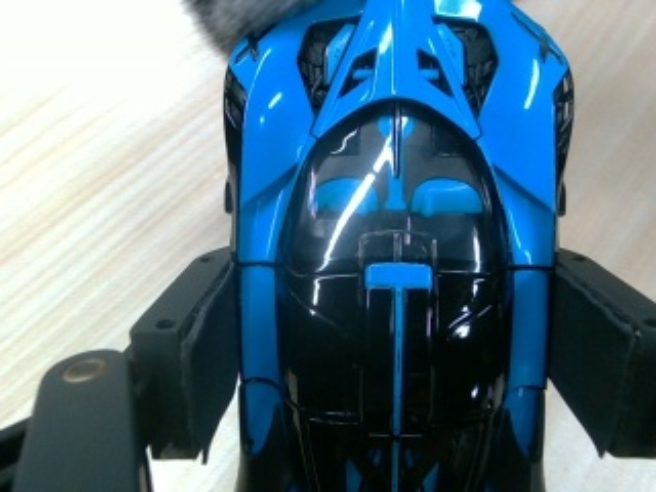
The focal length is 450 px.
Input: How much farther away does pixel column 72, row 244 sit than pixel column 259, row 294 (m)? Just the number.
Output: 0.099
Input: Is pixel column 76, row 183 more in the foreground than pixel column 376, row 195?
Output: no
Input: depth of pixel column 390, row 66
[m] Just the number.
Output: 0.077
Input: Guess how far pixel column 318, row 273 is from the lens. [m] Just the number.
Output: 0.073
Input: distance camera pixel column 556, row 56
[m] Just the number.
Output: 0.074
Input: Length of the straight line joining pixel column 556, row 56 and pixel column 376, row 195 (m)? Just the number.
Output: 0.039
